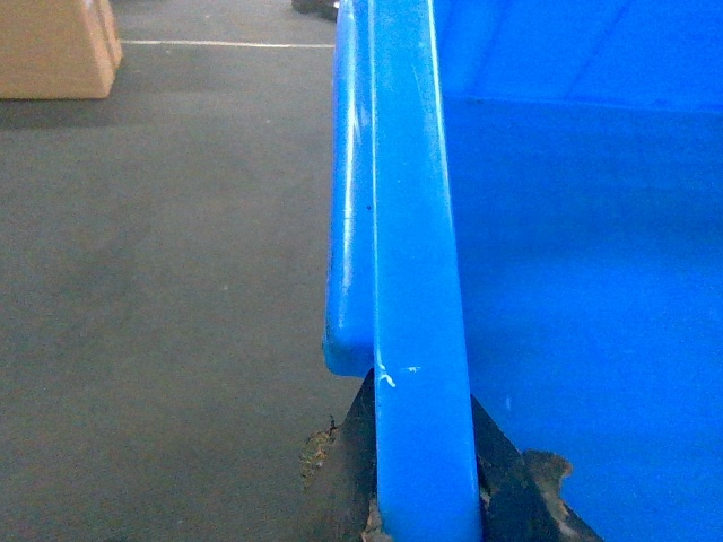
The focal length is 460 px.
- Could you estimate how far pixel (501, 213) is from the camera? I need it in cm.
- 26.5 centimeters, roughly.
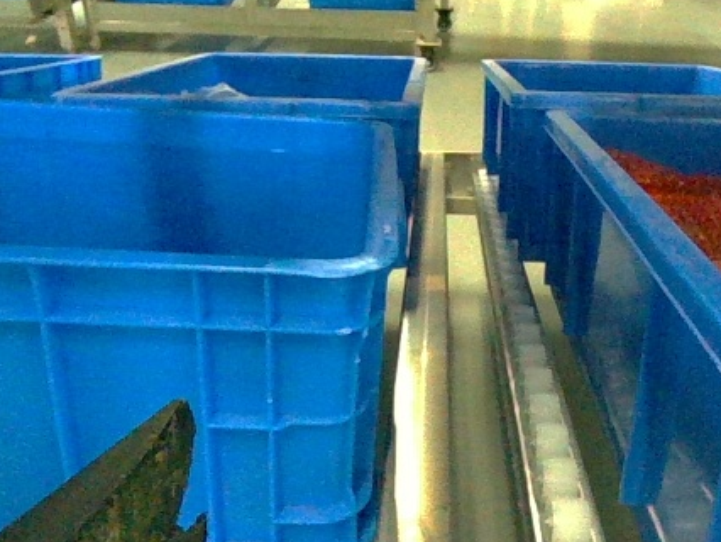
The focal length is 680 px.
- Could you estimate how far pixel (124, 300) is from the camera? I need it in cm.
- 27.8 centimeters, roughly.
